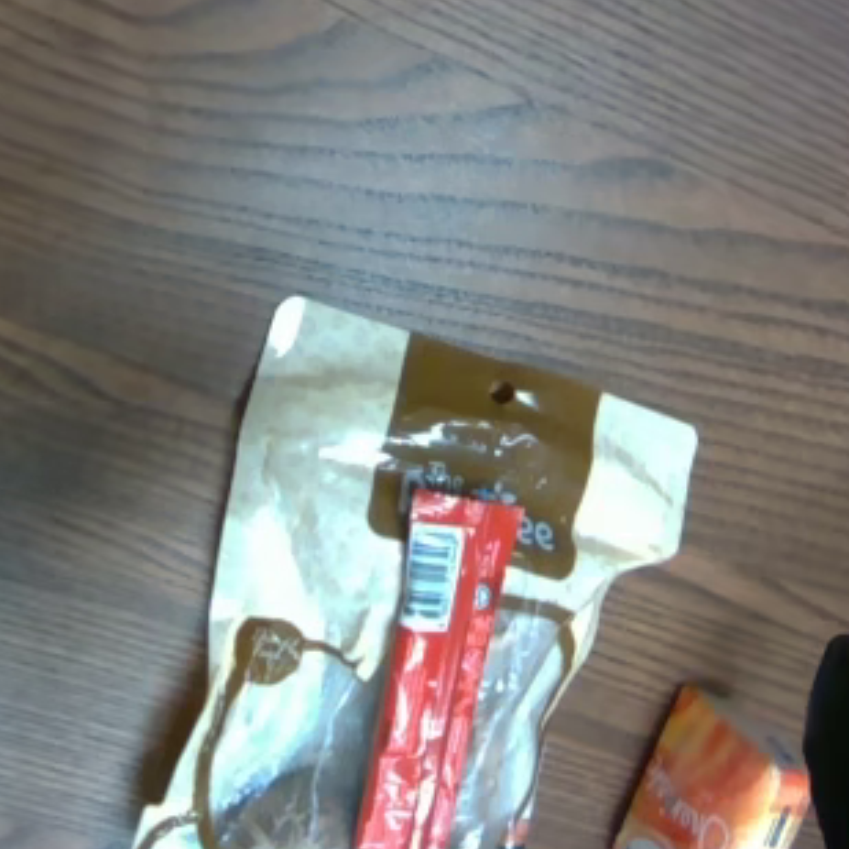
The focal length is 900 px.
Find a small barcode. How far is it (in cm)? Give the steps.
Pixel: (432, 561)
Opposite edges: (424, 631), (438, 524)
Size in the image = √((438 − 424)² + (631 − 524)²) = 108 px
Actual size ≈ 3.3 cm
Distance from the camera = focal length × actual size ÷ size in the image = 900 × 3.3 ÷ 108 = 27.5 cm
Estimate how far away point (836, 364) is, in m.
0.317
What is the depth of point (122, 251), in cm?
27.0
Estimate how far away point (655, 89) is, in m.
0.289
